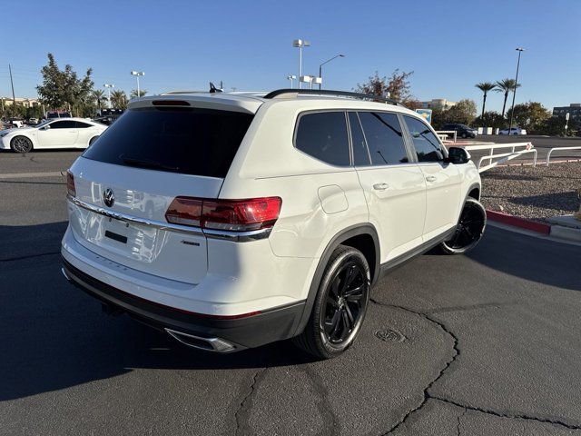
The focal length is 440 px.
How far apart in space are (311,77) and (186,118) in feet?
105

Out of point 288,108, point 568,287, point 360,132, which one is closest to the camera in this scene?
point 288,108

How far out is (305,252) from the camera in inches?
103

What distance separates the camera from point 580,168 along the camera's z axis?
46.8 ft

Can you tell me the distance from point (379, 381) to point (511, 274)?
2.88 metres

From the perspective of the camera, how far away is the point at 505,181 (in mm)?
11484

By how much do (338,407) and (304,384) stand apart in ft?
0.97

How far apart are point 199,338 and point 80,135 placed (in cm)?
1838

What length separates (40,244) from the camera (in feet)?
17.9

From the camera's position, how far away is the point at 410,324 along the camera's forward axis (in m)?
3.74

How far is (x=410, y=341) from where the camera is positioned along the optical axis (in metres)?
3.46

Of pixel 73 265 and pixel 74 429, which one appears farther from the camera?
pixel 73 265

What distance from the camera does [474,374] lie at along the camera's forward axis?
305cm

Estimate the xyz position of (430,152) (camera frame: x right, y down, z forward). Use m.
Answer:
(1.45, -0.68, 4.49)

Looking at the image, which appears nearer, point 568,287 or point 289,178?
point 289,178

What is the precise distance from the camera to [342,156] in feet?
10.2

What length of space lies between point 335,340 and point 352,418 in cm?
65

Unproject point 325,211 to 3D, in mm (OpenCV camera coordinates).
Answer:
(219, -43, 2732)

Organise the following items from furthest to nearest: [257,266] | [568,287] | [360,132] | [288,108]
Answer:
[568,287], [360,132], [288,108], [257,266]

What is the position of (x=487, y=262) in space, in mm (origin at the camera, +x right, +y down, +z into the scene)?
(2445, 556, 5391)

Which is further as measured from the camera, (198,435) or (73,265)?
(73,265)

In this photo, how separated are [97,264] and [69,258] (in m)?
0.40

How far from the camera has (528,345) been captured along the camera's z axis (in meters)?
3.46
